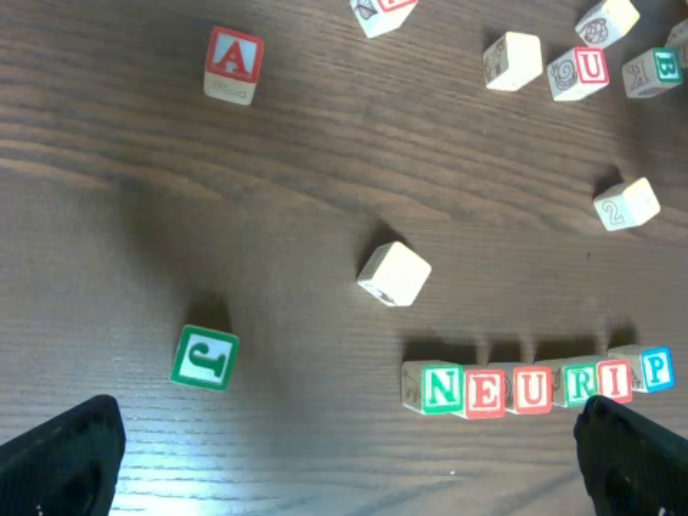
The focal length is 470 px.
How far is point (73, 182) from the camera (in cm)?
26.4
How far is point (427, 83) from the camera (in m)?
0.34
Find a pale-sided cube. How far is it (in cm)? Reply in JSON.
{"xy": [512, 58], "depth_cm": 33.4}
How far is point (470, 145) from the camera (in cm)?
35.1
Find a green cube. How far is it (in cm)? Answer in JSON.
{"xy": [207, 350], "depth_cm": 24.8}
